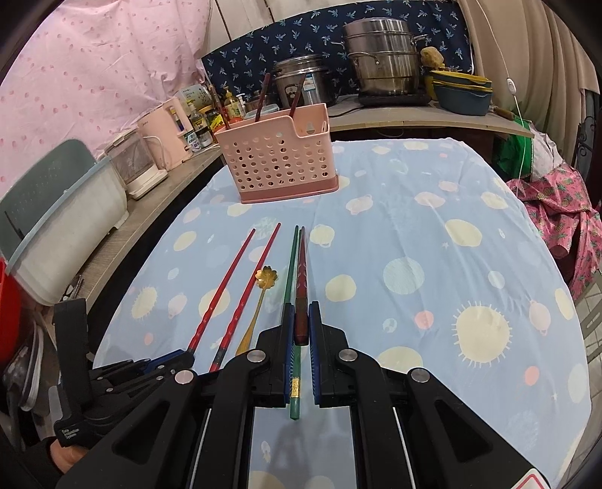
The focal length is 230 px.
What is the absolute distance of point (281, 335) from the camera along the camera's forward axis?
89 mm

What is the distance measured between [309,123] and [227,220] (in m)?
0.226

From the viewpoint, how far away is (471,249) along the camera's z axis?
23.1 centimetres

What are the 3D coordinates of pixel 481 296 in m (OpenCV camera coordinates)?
(0.187, 0.046, 0.189)

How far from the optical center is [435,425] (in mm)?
40

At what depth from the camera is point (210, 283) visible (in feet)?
0.999

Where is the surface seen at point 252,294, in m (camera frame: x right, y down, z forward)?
(-0.061, 0.050, 0.275)

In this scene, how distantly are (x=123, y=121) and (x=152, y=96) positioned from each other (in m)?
0.219

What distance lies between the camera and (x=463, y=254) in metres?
0.230

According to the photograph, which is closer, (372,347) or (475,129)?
(372,347)

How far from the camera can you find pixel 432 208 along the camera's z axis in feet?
0.976

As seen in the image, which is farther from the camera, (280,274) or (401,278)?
(280,274)

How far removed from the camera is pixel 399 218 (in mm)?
298

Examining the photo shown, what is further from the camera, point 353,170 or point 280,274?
point 353,170

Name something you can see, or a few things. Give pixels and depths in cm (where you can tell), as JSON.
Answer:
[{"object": "green chopsticks", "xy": [292, 263]}, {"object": "dark brown chopstick", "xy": [301, 286]}, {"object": "wooden counter", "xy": [151, 211], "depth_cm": 46.4}]

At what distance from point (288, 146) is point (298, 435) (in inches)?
14.66

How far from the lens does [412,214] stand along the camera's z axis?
29.9cm

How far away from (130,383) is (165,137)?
0.797m
